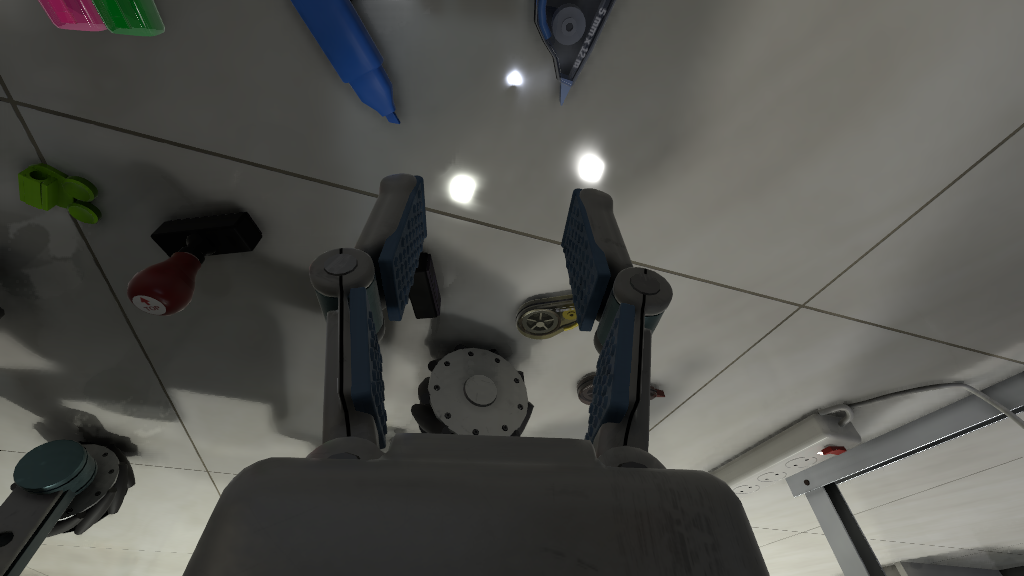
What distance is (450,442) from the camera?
6.2cm

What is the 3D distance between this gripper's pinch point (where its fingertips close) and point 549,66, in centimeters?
14.7

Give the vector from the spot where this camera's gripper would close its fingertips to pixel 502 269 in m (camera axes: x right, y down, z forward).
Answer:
(-0.003, 0.003, 0.206)

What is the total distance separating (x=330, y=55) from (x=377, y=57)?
2.4cm

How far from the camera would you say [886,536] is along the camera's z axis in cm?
94.0

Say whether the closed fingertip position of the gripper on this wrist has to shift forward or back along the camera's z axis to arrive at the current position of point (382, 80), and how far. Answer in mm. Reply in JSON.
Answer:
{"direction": "forward", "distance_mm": 89}

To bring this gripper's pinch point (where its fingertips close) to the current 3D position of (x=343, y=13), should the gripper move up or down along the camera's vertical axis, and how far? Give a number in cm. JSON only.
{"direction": "up", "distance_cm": 11.8}

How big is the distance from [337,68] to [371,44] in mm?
23

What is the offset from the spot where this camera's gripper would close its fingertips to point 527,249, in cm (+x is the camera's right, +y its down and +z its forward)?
(1.8, -1.3, 19.1)

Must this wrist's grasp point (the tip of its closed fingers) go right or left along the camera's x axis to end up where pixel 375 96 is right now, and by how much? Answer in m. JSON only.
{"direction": "left", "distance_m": 0.072}

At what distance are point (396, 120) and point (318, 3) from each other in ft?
0.212

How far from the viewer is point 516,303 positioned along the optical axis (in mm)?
371

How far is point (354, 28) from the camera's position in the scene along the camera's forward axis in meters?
0.205

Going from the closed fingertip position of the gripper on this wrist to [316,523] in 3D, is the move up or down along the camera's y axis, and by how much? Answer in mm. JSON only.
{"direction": "down", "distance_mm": 46}

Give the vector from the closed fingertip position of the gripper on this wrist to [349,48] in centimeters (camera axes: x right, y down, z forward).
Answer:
(-7.9, -10.7, 7.6)

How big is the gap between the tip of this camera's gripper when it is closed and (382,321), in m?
0.047

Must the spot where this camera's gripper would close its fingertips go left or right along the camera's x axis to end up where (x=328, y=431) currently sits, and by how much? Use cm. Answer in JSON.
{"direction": "left", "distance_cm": 3.0}

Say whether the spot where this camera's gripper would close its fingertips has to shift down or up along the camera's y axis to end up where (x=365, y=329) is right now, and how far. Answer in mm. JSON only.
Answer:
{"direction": "down", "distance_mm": 27}

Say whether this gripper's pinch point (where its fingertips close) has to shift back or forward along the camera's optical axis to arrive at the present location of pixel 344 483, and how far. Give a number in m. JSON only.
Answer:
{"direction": "back", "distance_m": 0.083}

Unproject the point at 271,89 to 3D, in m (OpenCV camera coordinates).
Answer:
(-0.142, -0.117, 0.239)
